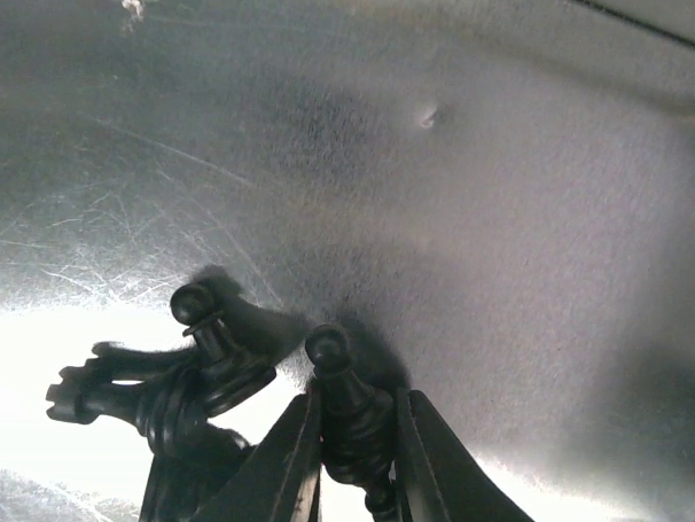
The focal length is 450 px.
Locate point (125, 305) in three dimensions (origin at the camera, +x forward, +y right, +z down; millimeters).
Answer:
(90, -45, 9)

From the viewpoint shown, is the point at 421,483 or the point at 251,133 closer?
the point at 421,483

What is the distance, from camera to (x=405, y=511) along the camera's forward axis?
0.081 m

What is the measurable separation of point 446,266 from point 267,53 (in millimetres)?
53

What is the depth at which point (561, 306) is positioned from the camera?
0.094 metres

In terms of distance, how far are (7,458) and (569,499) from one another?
5.01 inches

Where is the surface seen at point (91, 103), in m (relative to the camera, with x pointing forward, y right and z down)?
(0.082, -0.047, -0.029)

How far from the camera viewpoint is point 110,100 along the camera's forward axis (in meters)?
0.082

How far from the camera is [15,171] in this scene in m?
0.084

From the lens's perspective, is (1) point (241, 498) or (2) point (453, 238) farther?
(2) point (453, 238)

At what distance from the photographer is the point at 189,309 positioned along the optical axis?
0.084m

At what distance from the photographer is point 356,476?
0.288ft

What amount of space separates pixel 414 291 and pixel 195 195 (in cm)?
4.7

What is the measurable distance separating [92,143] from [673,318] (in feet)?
0.404

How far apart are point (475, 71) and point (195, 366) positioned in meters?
0.077

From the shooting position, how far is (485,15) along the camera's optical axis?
0.262ft

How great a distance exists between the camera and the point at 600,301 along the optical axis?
0.308ft

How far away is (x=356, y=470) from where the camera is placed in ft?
0.287

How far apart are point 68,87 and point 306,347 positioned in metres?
0.066

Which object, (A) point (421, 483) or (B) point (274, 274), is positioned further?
(B) point (274, 274)

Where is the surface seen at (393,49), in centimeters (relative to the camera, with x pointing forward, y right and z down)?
(8.2, 0.8, -3.9)
